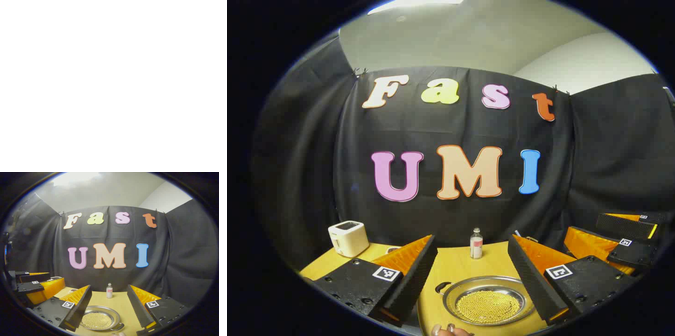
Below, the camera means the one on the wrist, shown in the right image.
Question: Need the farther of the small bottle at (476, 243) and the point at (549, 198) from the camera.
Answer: the point at (549, 198)

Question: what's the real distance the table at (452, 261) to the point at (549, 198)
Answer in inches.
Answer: approx. 25.4 inches

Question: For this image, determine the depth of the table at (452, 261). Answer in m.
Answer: approx. 0.565 meters

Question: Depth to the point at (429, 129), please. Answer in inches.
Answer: approx. 30.1 inches

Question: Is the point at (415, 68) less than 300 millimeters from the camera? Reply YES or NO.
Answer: NO

